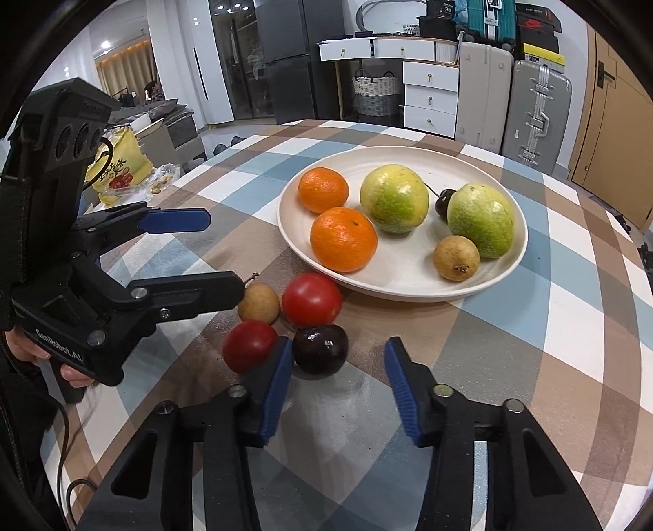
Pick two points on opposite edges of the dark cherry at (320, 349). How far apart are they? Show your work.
True span: about 2.5 cm
Edge pixels: (317, 326), (325, 376)
Span in pixels = sqrt((325 - 317)^2 + (376 - 326)^2) = 51 px
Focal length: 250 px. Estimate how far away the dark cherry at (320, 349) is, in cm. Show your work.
Distance from the camera = focal length * true span / span in pixels = 250 * 2.5 / 51 = 12.3 cm
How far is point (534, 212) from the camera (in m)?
0.201
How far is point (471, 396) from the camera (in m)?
0.109
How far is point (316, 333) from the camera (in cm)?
11.7
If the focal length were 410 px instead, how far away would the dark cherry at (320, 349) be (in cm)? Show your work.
Distance from the camera = focal length * true span / span in pixels = 410 * 2.5 / 51 = 20.1 cm
